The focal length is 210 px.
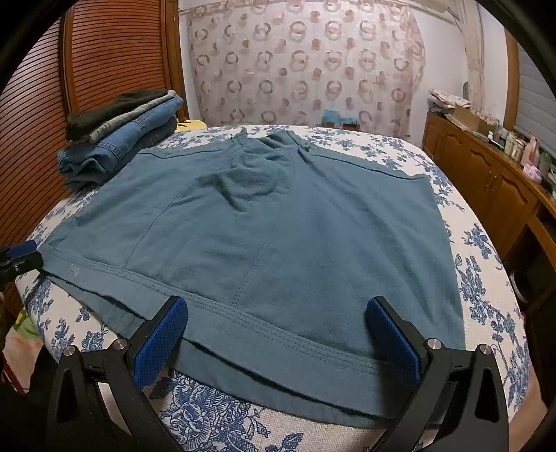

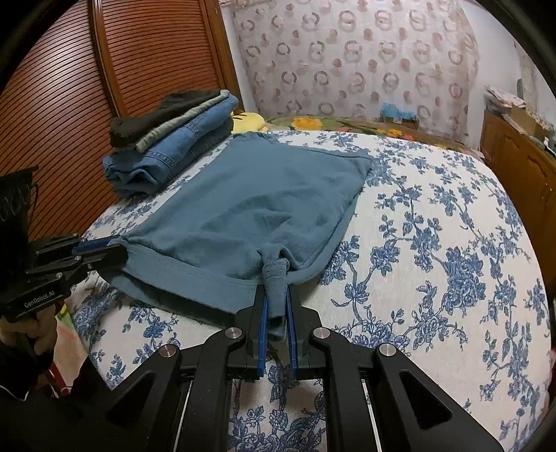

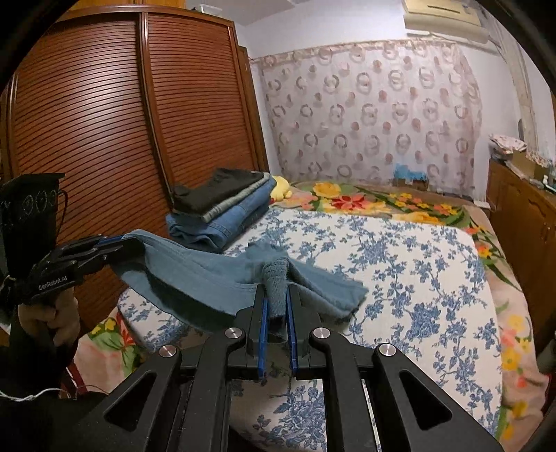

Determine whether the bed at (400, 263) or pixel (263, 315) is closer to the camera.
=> pixel (263, 315)
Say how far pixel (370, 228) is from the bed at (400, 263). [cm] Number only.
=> 13
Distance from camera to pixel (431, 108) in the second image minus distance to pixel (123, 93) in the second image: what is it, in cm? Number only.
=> 78
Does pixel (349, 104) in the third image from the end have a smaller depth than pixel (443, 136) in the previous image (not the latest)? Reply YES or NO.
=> NO
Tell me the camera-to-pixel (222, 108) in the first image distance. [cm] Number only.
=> 206
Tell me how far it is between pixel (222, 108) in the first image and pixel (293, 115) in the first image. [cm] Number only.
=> 77
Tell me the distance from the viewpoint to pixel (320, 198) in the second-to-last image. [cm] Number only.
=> 21
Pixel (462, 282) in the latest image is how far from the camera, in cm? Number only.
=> 27
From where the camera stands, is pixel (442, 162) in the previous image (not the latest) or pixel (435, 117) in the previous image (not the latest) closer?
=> pixel (442, 162) in the previous image (not the latest)
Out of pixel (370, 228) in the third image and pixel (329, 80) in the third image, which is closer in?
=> pixel (370, 228) in the third image
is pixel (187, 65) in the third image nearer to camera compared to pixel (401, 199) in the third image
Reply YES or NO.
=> YES
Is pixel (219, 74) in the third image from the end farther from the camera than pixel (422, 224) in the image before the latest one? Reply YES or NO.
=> YES
